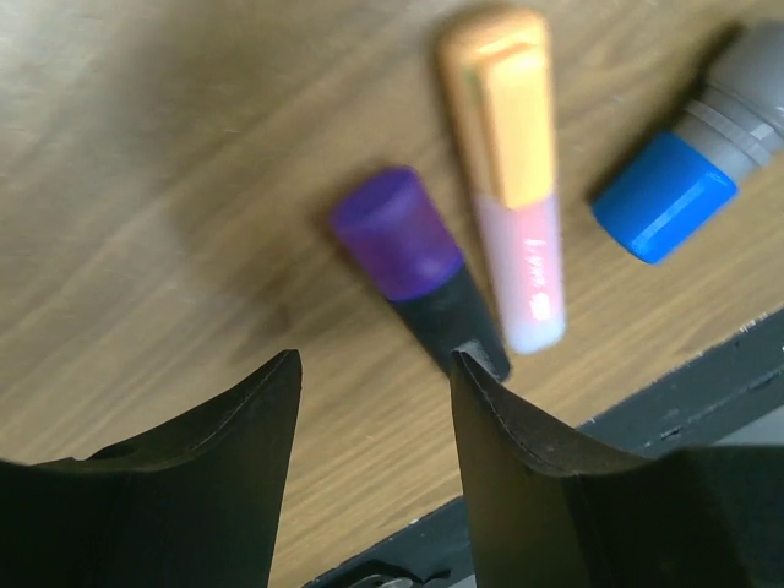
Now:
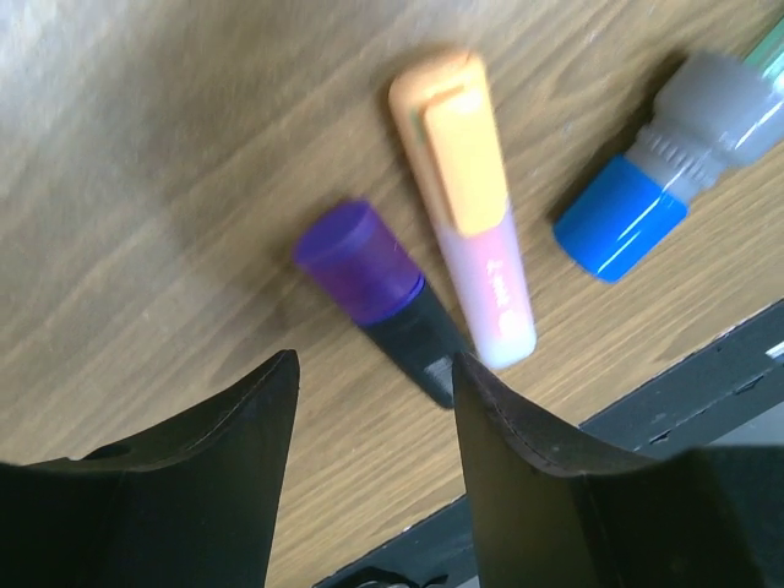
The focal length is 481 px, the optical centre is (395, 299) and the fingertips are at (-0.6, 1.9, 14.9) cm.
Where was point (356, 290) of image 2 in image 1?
[390, 264]
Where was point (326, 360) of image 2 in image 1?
[350, 341]
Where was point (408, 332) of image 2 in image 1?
[439, 312]
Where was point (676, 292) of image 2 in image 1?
[704, 282]
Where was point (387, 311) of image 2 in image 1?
[420, 288]
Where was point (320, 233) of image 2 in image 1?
[360, 200]
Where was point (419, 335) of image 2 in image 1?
[449, 315]
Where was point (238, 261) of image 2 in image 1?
[271, 228]
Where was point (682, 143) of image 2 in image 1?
[736, 116]
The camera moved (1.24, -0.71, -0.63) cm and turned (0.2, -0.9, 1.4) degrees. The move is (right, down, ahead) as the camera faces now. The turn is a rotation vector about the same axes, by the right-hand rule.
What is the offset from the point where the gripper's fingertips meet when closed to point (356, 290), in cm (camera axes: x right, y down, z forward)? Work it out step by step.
Same point in image 1: (390, 264)
Lens distortion: small
Without the rotation = (390, 264) rotated by (-0.2, 0.9, -1.4) degrees = (397, 266)
Disparity in x = 397 - 356 = 41 px
Pixels from centre = 397 - 395 = 2 px
Depth = (focal length * move right - pixels from centre * move ahead) / disparity = (481 * 1.24 - 2 * (-0.63)) / 41 = (596.44 - (-1.26)) / 41 = 597.7 / 41 = 14.6 cm
Right of the camera = (x - centre x) * depth / focal length = (356 - 395) * 14.6 / 481 = -1.2 cm
Down from the camera = (y - centre y) * depth / focal length = (290 - 299) * 14.6 / 481 = -0.3 cm
From the fingertips = (right, down, depth) - fingertips = (-1.2, -0.3, 14.6) - (-0.6, 1.9, 14.9) = (-0.6, -2.2, -0.3) cm
Would closing now pinch that exact spot? maybe
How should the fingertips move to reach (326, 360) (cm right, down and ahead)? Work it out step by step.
Same point in image 1: (350, 341)
Lens distortion: small
Without the rotation = (350, 341) rotated by (-0.2, 0.9, -1.4) degrees = (359, 344)
Disparity in x = 359 - 326 = 33 px
Pixels from centre = 359 - 395 = -36 px
Depth = (focal length * move right - pixels from centre * move ahead) / disparity = (481 * 1.24 - (-36) * (-0.63)) / 33 = (596.44 - 22.68) / 33 = 573.76 / 33 = 17.4 cm
Right of the camera = (x - centre x) * depth / focal length = (326 - 395) * 17.4 / 481 = -2.5 cm
Down from the camera = (y - centre y) * depth / focal length = (360 - 299) * 17.4 / 481 = 2.2 cm
From the fingertips = (right, down, depth) - fingertips = (-2.5, 2.2, 17.4) - (-0.6, 1.9, 14.9) = (-1.9, 0.3, 2.5) cm
Would closing now pinch that exact spot? no
